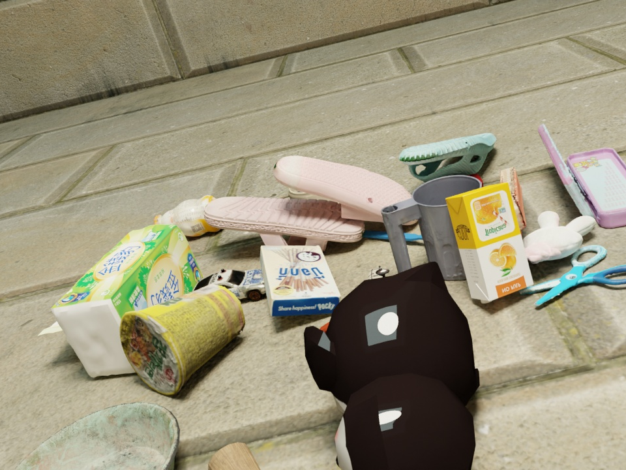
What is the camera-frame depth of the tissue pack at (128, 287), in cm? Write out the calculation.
Opposite edges: (188, 242), (76, 354)
Real size parallel to the image plane: about 20.0 cm
Size in the image = sqrt((188 - 76)^2 + (354 - 242)^2) = 158 px
Focal length: about 600 px
Distance from the camera = focal length * real size / size in the image = 600 * 20.0 / 158 = 75.9 cm
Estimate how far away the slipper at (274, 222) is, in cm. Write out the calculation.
Opposite edges: (204, 215), (364, 228)
Real size parallel to the image plane: about 23.6 cm
Size in the image = sqrt((364 - 204)^2 + (228 - 215)^2) = 161 px
Distance from the camera = focal length * real size / size in the image = 600 * 23.6 / 161 = 88.0 cm
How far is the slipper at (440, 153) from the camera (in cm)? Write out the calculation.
Opposite edges: (398, 158), (495, 141)
Real size parallel to the image plane: about 15.9 cm
Size in the image = sqrt((495 - 398)^2 + (158 - 141)^2) = 98 px
Distance from the camera = focal length * real size / size in the image = 600 * 15.9 / 98 = 97.3 cm
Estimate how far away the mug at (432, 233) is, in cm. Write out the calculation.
Opposite edges: (445, 176), (445, 279)
Real size parallel to the image plane: about 12.5 cm
Size in the image = 279 - 176 = 103 px
Distance from the camera = focal length * real size / size in the image = 600 * 12.5 / 103 = 72.8 cm
